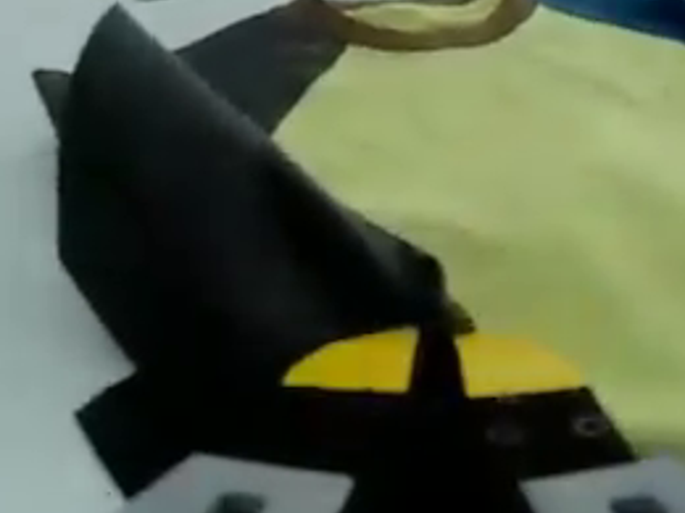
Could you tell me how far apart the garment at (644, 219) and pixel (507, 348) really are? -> ~3.6 inches
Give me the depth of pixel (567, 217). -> Pixel (567, 217) sits about 6.7 inches away.
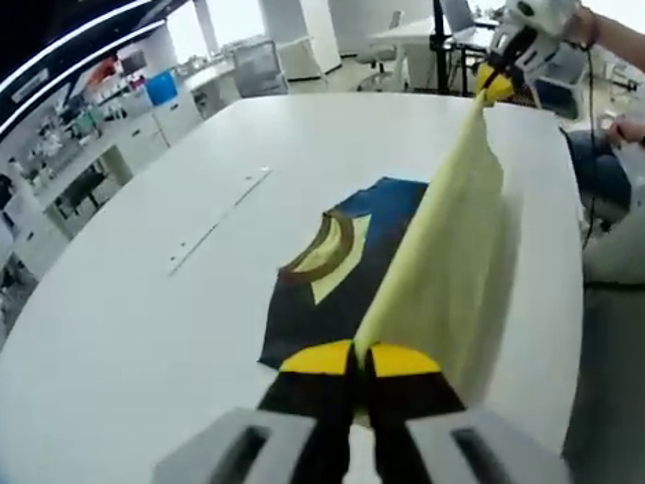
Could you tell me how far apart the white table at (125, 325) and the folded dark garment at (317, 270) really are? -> ~14.0 inches
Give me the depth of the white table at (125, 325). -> The white table at (125, 325) sits about 15.8 inches away.
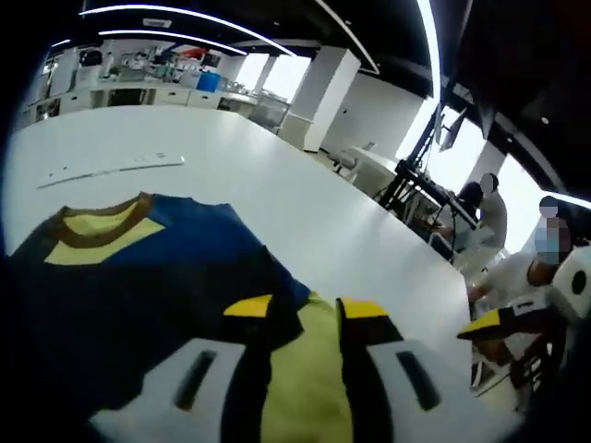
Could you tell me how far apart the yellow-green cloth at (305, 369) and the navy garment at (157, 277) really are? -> ~5.4 inches
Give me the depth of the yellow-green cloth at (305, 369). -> The yellow-green cloth at (305, 369) sits about 4.5 inches away.
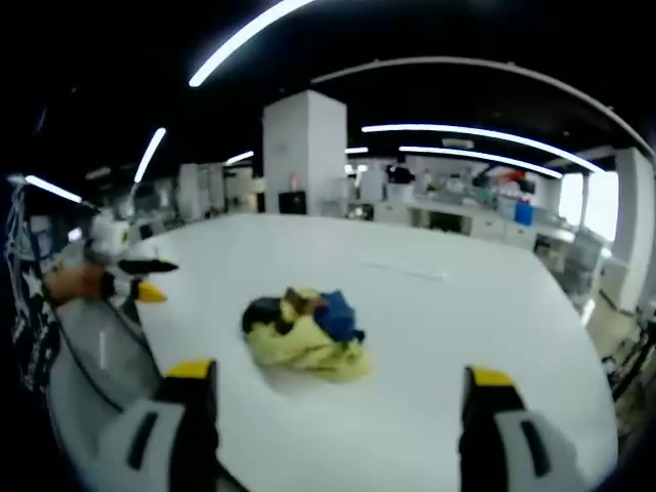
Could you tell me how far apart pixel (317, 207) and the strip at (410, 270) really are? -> ~104.8 inches
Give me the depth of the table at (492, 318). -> The table at (492, 318) sits about 13.9 inches away.
